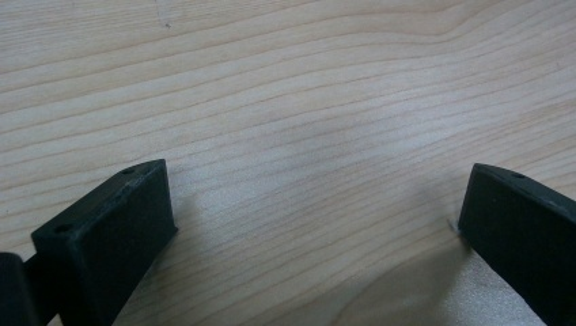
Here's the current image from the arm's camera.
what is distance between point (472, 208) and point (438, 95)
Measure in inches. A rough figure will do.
They're about 2 in apart.
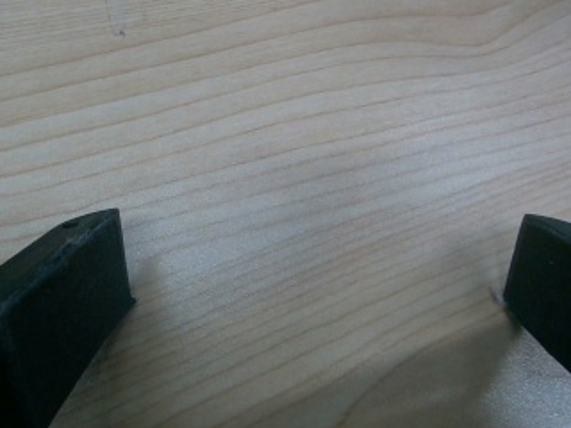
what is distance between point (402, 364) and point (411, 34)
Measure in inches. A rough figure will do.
They're about 4 in apart.
